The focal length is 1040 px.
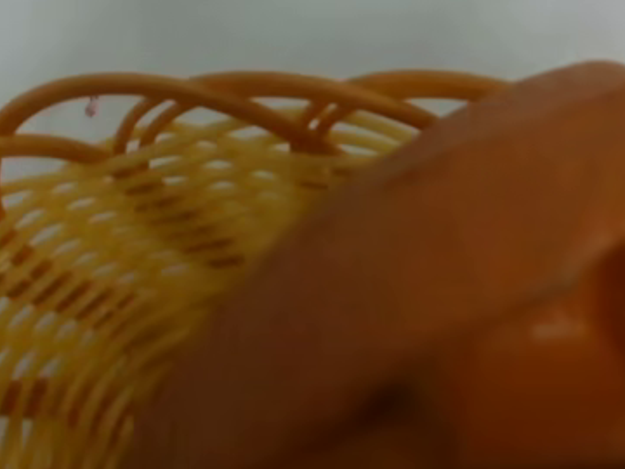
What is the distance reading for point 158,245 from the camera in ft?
0.530

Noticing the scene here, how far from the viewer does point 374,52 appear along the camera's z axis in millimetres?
184

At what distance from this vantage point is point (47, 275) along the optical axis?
0.528 ft

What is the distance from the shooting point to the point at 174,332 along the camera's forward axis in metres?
0.171

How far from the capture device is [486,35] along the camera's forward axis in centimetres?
17.9

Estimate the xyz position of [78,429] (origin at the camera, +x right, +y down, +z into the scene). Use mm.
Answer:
(-37, 31, 172)

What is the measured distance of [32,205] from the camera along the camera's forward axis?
15.4 centimetres

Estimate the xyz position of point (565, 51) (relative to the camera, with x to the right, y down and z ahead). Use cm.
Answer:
(4.3, -3.1, 17.5)

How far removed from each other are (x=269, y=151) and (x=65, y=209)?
3.2 centimetres

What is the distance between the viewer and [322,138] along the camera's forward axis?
0.473 ft

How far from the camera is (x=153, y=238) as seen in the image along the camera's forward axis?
0.161 meters

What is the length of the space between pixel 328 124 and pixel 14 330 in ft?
0.201

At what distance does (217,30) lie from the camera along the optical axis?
193 mm

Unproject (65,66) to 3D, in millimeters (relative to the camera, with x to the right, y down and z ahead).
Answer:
(-47, -32, 201)

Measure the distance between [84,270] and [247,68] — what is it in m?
0.051
